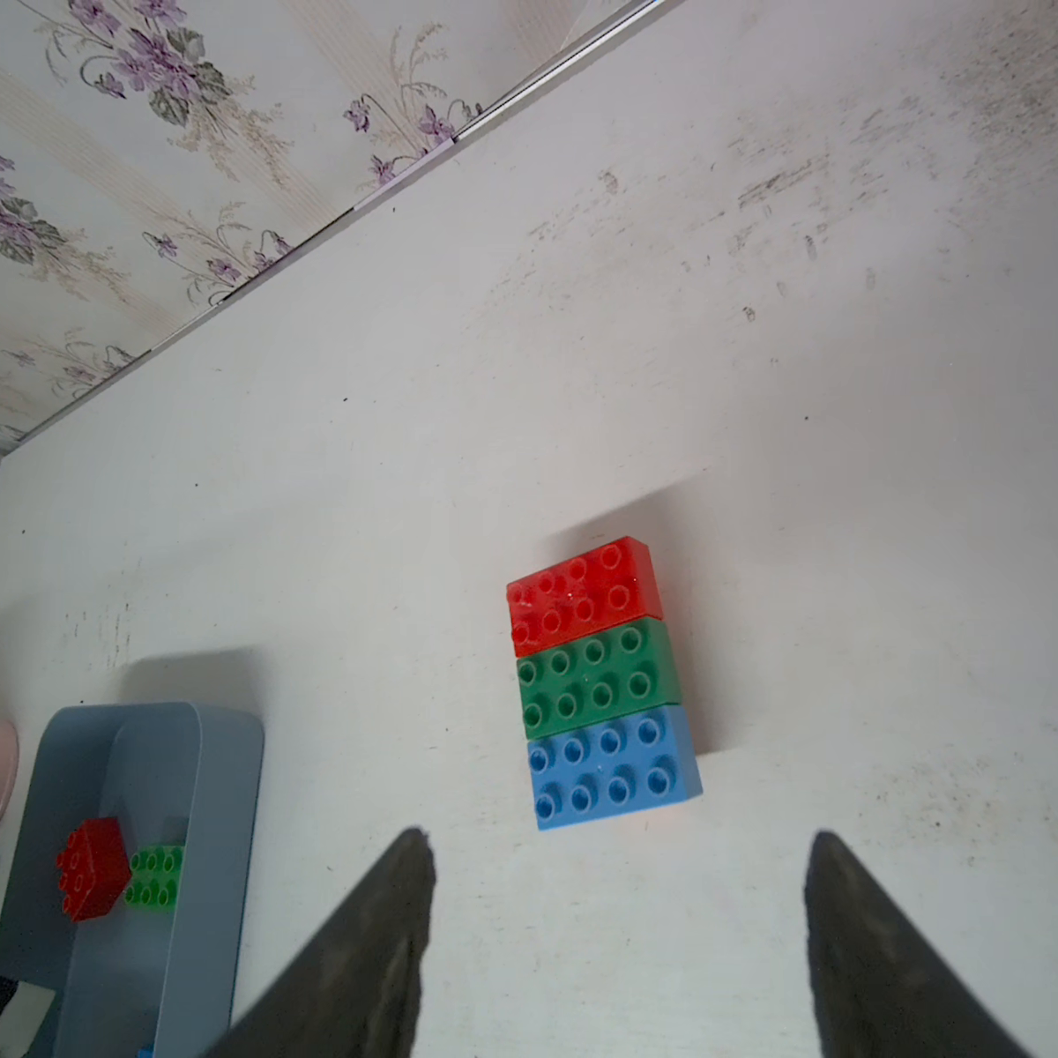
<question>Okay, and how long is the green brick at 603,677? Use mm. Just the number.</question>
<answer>66</answer>
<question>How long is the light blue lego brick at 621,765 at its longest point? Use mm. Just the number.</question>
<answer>65</answer>
